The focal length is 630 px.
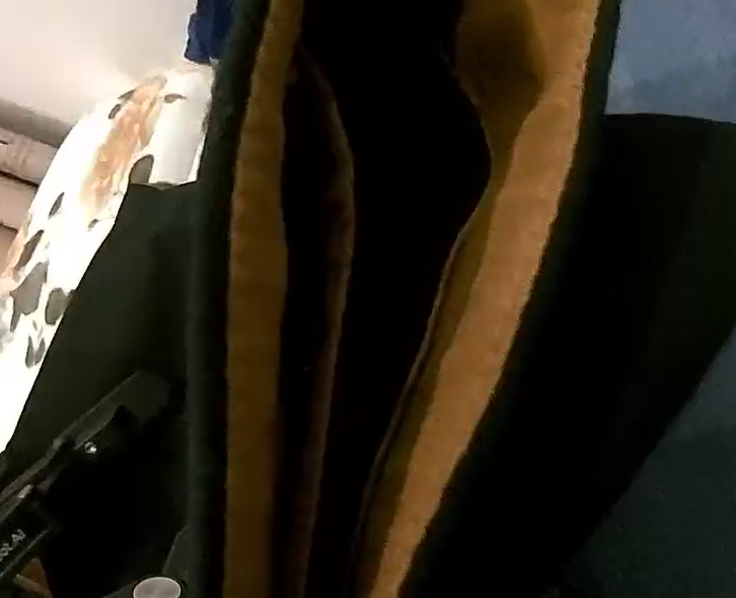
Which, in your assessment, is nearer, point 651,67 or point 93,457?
point 651,67

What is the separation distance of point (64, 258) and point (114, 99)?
0.27 m

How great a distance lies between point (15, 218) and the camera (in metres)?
0.92

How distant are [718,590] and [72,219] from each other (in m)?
0.74

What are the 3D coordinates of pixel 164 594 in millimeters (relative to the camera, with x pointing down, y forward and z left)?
(42, 78, 29)

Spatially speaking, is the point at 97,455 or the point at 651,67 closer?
the point at 651,67

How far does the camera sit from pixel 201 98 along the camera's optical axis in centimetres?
62.6

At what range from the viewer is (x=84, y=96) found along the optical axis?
33.90 inches

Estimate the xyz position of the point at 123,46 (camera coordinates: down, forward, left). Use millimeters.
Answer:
(-332, 717, 315)

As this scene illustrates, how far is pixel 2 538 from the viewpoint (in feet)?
0.59

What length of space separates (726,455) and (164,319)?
0.645ft

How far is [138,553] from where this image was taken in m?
0.23

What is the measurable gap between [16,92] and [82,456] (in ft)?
2.95

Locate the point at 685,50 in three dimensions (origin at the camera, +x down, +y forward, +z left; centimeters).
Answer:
(-7.8, 16.6, -10.1)

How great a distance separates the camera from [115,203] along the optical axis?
62.1cm

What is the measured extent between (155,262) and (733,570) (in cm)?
21.7

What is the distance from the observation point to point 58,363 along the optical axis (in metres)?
0.25

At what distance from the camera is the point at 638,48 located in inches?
7.24

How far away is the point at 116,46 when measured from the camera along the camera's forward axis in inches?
28.35

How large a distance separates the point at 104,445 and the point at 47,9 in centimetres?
68.2
